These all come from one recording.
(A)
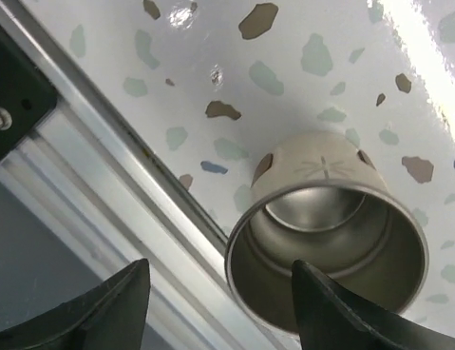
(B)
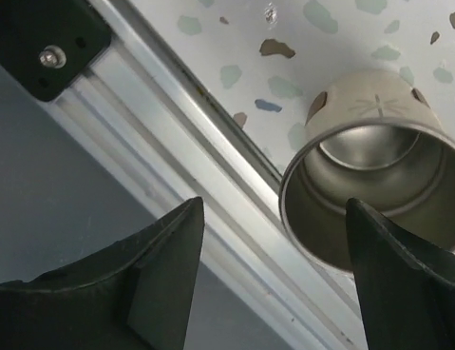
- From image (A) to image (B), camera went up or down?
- down
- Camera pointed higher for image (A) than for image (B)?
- yes
